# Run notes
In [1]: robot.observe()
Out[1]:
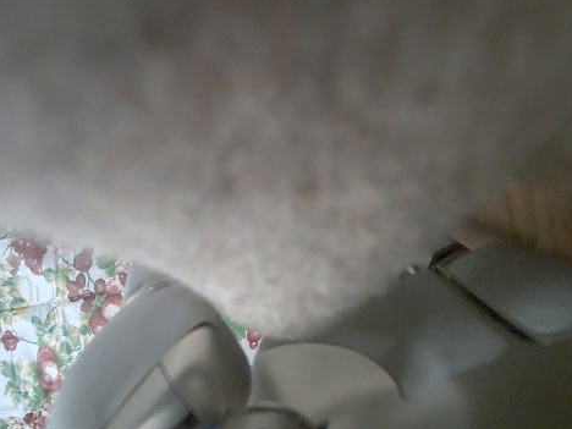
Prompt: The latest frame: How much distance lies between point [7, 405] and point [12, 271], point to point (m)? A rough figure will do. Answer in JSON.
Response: {"value_m": 0.27}

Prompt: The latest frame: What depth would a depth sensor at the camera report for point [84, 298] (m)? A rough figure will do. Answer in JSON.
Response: {"value_m": 0.56}

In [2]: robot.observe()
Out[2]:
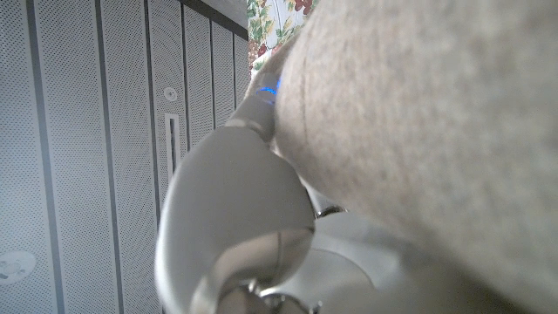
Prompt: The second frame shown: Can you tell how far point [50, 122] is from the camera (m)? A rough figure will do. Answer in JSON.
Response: {"value_m": 0.79}

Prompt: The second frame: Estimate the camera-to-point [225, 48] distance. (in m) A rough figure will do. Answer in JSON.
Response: {"value_m": 1.46}

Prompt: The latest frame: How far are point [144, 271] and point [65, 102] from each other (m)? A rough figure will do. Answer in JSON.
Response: {"value_m": 0.83}

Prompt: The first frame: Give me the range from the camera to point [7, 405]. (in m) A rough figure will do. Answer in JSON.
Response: {"value_m": 0.55}

